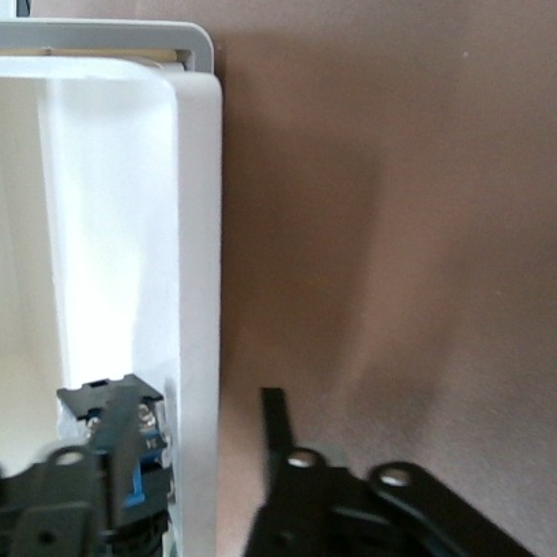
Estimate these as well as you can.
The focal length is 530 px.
The side of the gripper that the drawer @ x=119, y=245 is on is the left.
Relative to where the jaws point in the wrist view, the drawer @ x=119, y=245 is five centimetres up.
The axial distance from the jaws to the drawer @ x=119, y=245 is nine centimetres.
